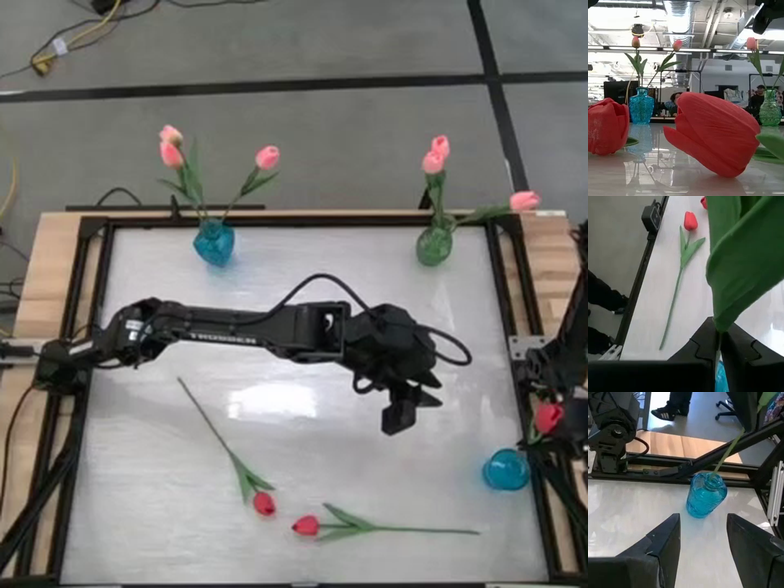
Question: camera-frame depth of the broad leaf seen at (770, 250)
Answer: 5.8 cm.

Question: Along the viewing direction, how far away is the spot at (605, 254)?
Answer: 158.5 cm.

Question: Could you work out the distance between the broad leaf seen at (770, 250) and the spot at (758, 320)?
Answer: 29.3 cm.

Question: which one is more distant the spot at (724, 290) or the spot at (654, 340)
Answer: The spot at (654, 340).

